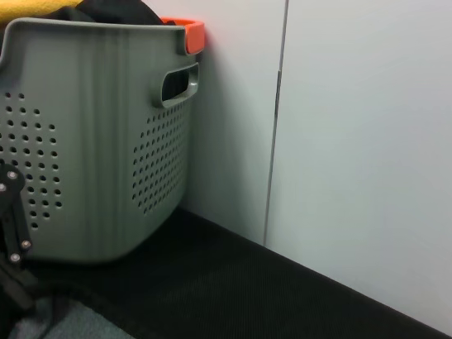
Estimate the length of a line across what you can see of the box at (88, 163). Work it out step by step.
Real size ≈ 18.7 cm
Edge pixels: (84, 262), (95, 23)
Apparent size = sqrt((95 - 84)^2 + (262 - 23)^2) = 239 px
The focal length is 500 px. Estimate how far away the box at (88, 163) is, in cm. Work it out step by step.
Depth = focal length * real size / apparent size = 500 * 18.7 / 239 = 39.1 cm
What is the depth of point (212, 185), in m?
0.573
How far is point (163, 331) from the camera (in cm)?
34.7
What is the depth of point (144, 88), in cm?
39.1
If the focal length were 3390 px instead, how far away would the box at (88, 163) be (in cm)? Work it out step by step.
Depth = focal length * real size / apparent size = 3390 * 18.7 / 239 = 265.2 cm
